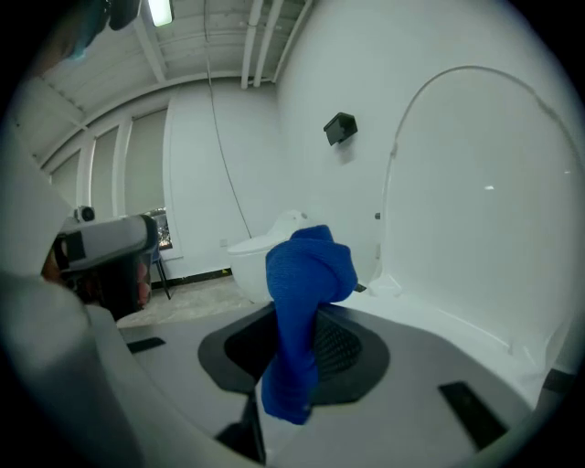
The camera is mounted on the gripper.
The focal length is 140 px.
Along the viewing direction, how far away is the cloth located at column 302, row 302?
88mm

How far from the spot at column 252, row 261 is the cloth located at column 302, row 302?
772mm

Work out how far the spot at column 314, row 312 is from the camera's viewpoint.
89mm

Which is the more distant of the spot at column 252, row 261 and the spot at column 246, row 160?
the spot at column 246, row 160

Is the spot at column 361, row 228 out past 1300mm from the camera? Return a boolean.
false

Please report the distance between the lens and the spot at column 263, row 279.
834mm

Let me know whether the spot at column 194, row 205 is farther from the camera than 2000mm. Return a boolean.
false

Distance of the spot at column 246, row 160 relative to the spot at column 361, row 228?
1474mm

